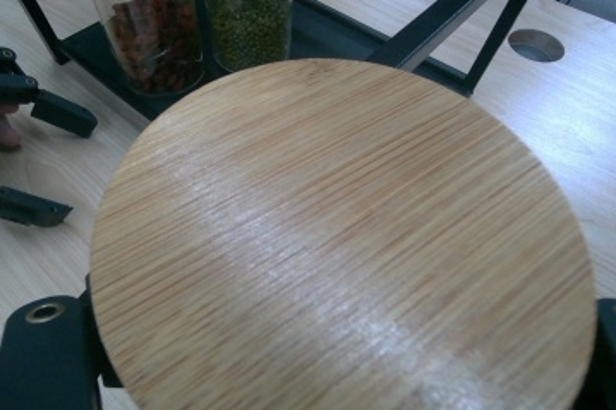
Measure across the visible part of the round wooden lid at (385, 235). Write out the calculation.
Physical size ≈ 8.7 cm
Edges: (93, 235), (580, 235)
Size in the image = 580 - 93 = 487 px
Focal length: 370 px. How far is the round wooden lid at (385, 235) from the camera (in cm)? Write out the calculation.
Depth = focal length · physical size / size in the image = 370 · 8.7 / 487 = 6.6 cm
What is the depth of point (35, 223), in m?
0.228
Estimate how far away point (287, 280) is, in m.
0.062
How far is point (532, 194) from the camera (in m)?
0.070
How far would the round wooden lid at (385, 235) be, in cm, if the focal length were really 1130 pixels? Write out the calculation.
Depth = focal length · physical size / size in the image = 1130 · 8.7 / 487 = 20.2 cm
